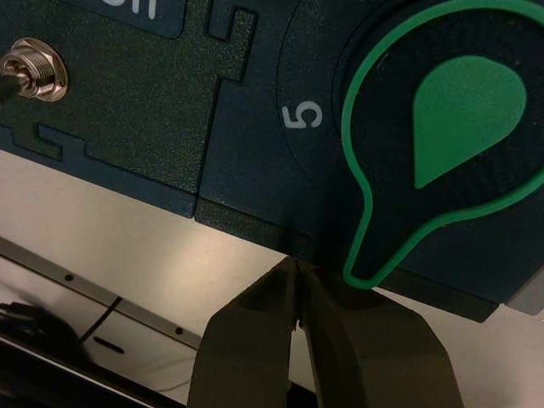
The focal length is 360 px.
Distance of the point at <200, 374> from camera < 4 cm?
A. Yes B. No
B
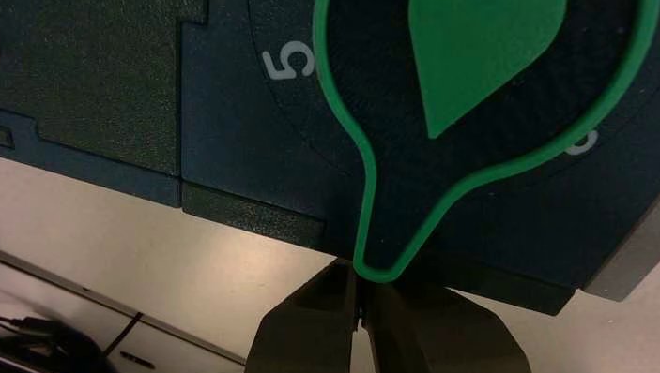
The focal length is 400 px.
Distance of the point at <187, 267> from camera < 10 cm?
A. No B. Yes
A
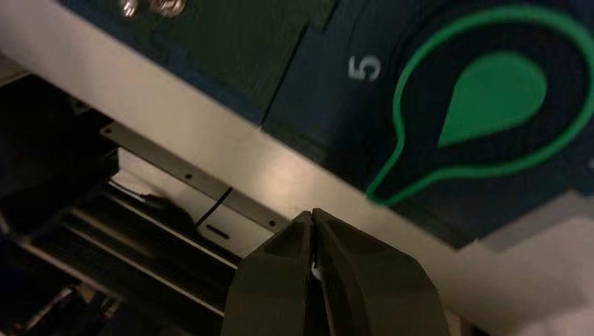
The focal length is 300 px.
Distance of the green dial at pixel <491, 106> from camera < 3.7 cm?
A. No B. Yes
A
